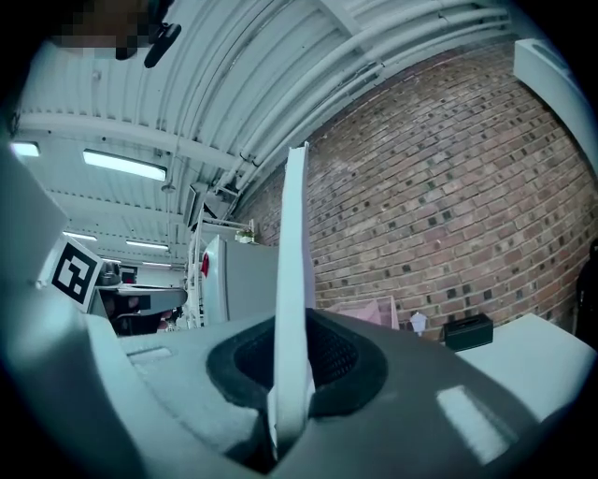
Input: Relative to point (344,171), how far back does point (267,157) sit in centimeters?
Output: 44.7
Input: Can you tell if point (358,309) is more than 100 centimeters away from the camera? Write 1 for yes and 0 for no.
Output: 0
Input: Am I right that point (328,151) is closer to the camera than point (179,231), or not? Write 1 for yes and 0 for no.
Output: 1
